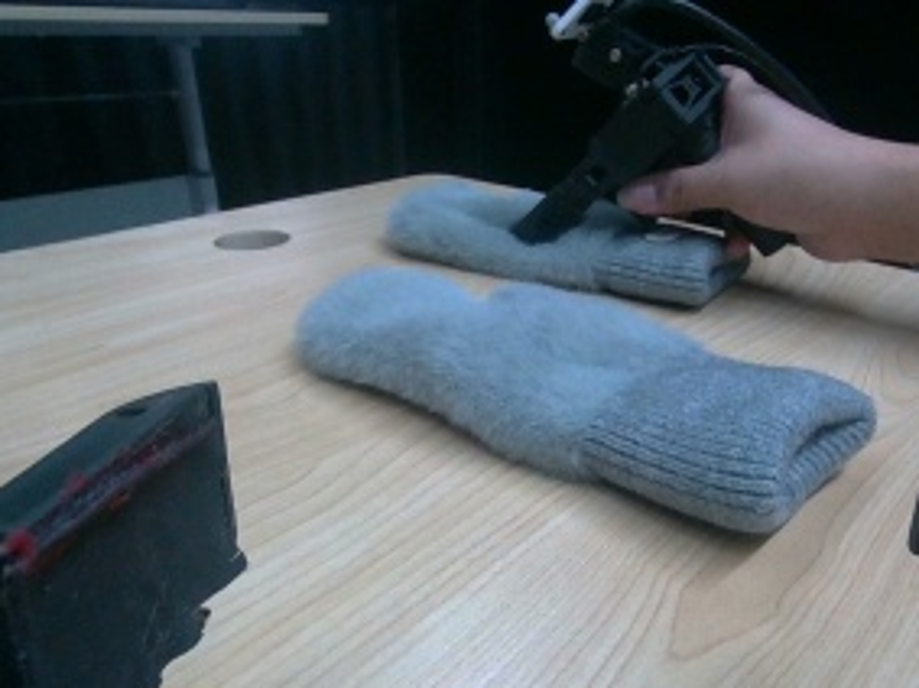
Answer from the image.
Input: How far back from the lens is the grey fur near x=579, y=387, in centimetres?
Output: It's about 23.7 centimetres away.
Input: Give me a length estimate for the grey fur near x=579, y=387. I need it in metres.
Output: I'd guess 0.211 metres.
